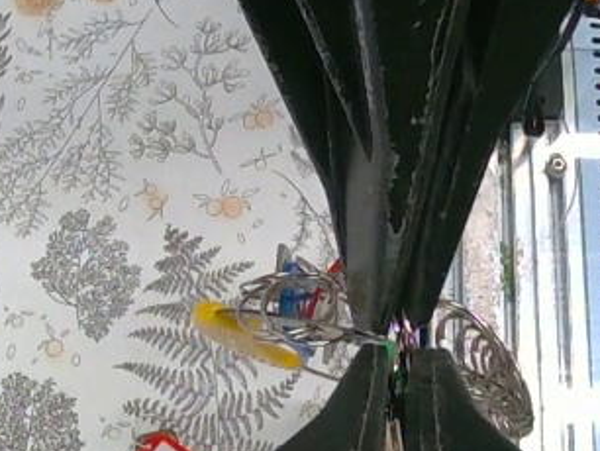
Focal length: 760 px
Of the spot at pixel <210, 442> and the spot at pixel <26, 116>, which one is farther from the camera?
The spot at pixel <26, 116>.

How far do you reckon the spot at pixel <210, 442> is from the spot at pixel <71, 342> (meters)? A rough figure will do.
0.09m.

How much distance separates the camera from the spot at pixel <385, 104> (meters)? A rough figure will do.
0.11m.

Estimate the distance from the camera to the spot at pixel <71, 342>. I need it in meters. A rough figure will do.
0.43m.

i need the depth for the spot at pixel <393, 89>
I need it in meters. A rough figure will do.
0.11m.

